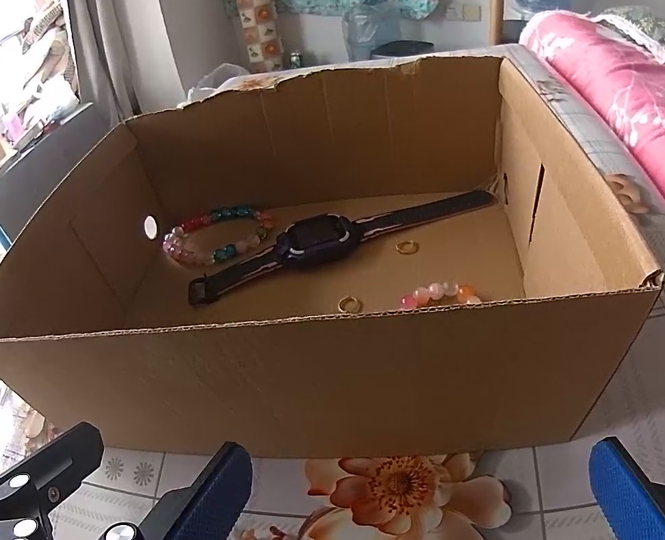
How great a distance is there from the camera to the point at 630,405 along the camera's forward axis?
0.522ft

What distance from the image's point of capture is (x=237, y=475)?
99mm

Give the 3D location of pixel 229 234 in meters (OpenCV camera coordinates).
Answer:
(-0.084, -0.030, 0.335)

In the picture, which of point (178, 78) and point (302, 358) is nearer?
point (302, 358)

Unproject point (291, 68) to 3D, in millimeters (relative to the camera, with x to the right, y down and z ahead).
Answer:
(-248, -1009, 1945)

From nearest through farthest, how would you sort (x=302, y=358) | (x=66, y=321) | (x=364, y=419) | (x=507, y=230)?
(x=302, y=358) → (x=364, y=419) → (x=66, y=321) → (x=507, y=230)

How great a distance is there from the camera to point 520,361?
0.371 feet

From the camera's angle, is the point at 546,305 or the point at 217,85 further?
the point at 217,85

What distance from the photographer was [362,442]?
16.8cm

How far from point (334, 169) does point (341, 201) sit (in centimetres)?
2.8

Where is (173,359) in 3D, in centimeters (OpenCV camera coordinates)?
(-5.2, 2.6, 12.7)

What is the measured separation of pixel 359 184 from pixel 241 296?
12.5 cm

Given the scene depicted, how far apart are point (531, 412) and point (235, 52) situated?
2.284m

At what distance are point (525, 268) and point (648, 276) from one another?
14.5cm

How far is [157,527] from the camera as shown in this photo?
0.069m

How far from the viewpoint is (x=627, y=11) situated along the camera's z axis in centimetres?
56.1

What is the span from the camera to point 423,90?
0.269m

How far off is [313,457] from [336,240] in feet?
0.463

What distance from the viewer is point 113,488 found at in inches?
7.87

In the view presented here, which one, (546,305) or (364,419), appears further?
(364,419)

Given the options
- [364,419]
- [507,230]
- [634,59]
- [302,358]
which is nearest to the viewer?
[302,358]

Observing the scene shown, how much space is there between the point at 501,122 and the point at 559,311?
218mm

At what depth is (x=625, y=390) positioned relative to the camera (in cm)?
16.6
